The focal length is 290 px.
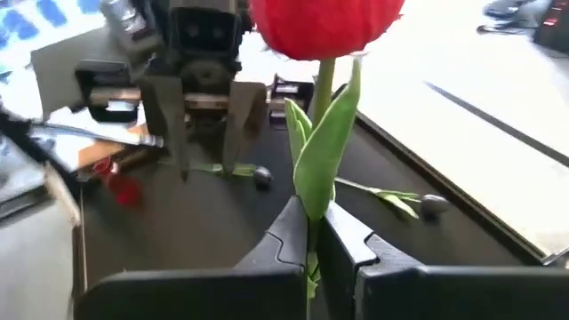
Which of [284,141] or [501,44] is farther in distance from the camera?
[501,44]

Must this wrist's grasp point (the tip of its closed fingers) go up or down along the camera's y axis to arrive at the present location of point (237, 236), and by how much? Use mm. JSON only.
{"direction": "down", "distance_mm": 140}

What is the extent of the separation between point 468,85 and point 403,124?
69.9 centimetres

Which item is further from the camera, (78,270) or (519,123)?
(519,123)

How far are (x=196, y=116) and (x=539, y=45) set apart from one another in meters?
3.260

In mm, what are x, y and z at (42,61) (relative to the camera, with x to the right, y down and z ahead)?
(-1007, -399, 1160)

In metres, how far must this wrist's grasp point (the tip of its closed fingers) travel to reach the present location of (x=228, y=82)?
0.167

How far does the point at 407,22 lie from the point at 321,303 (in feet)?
10.738

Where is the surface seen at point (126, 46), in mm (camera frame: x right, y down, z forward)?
(-565, -392, 988)

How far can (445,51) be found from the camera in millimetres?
2581

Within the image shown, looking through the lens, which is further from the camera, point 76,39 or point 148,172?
point 76,39

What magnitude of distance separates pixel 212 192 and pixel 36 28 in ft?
10.494

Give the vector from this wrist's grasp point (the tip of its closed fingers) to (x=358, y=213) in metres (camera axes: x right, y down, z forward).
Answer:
(0.133, 0.093, 0.494)

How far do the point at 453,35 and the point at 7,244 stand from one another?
11.002ft

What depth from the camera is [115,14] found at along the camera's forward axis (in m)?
1.121

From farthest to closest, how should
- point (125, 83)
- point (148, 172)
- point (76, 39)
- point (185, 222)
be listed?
point (76, 39) > point (148, 172) > point (185, 222) > point (125, 83)

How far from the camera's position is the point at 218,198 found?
676 millimetres

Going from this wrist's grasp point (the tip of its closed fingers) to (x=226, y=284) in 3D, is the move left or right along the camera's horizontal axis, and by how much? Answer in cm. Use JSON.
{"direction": "left", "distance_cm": 1.8}

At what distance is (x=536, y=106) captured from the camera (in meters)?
1.979

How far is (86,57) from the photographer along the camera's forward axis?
1.128m

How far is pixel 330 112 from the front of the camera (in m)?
0.088

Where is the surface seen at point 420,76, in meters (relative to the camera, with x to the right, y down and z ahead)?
(1.086, -0.699, 2.387)

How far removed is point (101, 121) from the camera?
0.234m

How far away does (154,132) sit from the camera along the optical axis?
0.759 feet

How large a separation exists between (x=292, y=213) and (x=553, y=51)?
329.2 centimetres

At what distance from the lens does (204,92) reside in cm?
23.9

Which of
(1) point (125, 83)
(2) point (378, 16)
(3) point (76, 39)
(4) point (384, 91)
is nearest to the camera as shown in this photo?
(2) point (378, 16)
